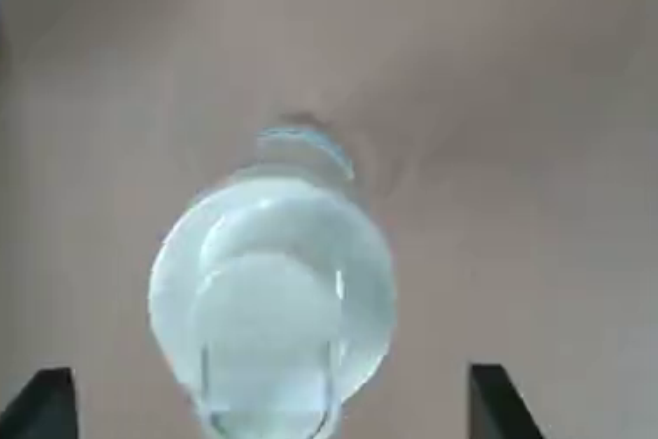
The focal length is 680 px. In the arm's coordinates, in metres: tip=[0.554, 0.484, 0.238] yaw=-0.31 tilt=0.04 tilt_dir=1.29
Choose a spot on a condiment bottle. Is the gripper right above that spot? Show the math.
Condiment bottle: pixel (270, 306)
Where the gripper would land: (280, 357)
Error right in the picture ≈ -0.002 m
Error up in the picture ≈ 0.012 m
Picture right, in the arm's axes = (cos(yaw), sin(yaw)) = (cos(-0.31), sin(-0.31)) = (0.952, -0.305)
Picture up, in the arm's axes = (-sin(yaw), cos(yaw)) = (0.305, 0.952)
Move = error right · picture right + error up · picture up = -0.002 · (0.952, -0.305) + 0.012 · (0.305, 0.952) = (0.002, 0.012) m
Target = tip + move = (0.554, 0.484) + (0.002, 0.012) = (0.556, 0.496) m
Distance to move = √(0.002² + 0.012²) = 0.012 m
Lined up (within 0.02 m)? 0.012 < 0.02, so yes
